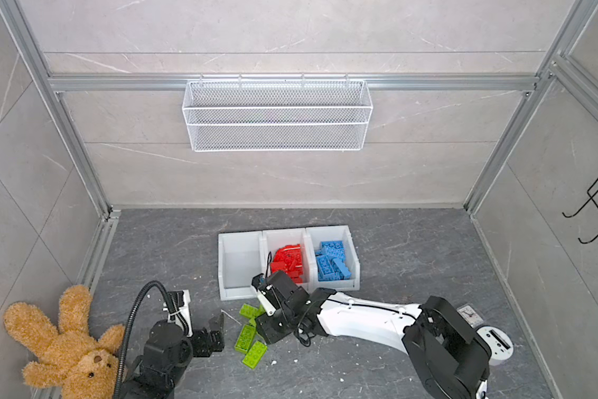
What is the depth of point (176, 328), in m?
0.664
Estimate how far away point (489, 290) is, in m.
1.040
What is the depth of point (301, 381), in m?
0.883
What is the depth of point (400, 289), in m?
1.050
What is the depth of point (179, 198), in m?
1.259
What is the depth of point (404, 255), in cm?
111.7
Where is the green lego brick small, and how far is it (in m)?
(253, 359), 0.908 m
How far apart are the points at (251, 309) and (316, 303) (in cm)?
33.3
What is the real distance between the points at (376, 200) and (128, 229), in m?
0.793
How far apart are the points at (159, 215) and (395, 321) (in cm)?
86.9
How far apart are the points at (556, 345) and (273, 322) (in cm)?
69.0
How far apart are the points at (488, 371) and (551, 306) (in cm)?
56.4
